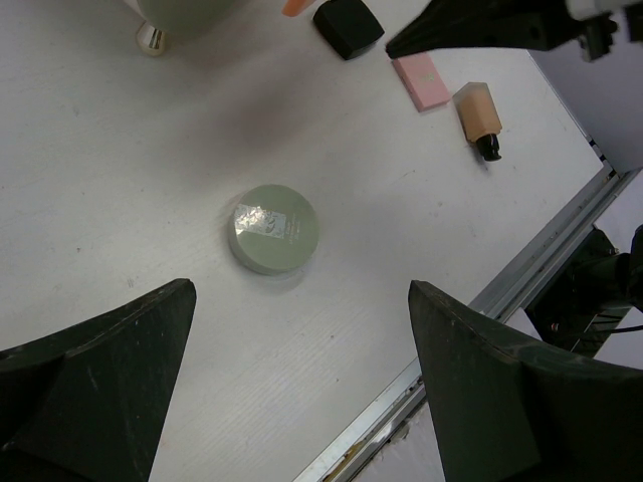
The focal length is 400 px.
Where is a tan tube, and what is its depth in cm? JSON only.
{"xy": [480, 119], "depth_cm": 47.6}
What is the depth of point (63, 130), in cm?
31.6
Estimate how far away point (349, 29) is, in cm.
44.0
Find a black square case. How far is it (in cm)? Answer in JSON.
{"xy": [348, 26], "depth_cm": 44.1}
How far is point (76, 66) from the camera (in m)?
0.333
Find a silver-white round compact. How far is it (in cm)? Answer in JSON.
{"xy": [273, 228], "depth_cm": 33.3}
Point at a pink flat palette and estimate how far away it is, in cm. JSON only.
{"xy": [422, 80], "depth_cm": 47.9}
